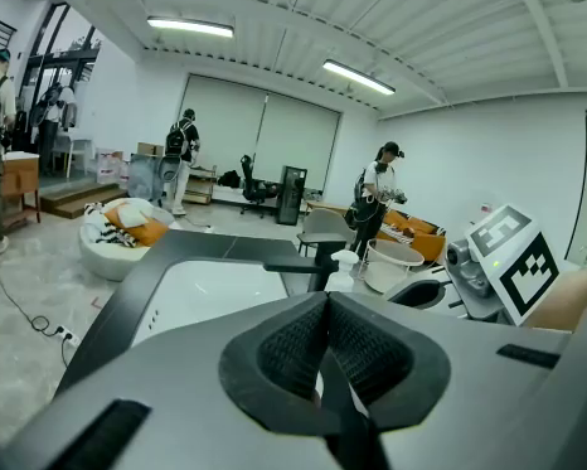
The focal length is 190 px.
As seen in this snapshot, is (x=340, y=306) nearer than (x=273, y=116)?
Yes

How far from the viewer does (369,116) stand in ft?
12.67

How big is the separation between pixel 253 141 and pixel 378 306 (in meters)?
4.38

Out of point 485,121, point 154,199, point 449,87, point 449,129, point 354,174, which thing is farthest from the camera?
point 354,174

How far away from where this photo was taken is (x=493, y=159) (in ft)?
5.47

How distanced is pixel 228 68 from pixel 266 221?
3.30 meters

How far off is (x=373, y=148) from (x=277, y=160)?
8.000 ft

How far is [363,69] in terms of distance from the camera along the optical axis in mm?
2352

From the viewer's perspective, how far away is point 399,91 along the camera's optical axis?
8.750 feet

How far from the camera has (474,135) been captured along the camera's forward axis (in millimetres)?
1888

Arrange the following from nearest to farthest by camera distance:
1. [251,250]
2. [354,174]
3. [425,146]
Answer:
1. [251,250]
2. [425,146]
3. [354,174]

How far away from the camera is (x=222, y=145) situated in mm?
3779

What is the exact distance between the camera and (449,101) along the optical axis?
2.05m

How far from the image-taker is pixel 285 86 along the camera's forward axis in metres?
3.39

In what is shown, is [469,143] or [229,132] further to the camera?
[229,132]

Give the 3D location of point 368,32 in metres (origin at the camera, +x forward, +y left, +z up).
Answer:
(1.438, -0.840, 2.505)

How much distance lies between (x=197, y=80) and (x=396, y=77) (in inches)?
158.99

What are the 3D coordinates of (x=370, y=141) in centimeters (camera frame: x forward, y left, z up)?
(411.1, -190.2, 231.2)

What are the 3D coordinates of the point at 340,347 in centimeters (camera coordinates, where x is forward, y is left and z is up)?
(9.7, -2.3, -6.1)

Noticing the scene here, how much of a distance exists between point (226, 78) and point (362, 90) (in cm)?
292.6

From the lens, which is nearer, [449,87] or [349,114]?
[449,87]

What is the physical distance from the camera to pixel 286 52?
7.816 feet

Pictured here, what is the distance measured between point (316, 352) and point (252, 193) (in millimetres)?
3798
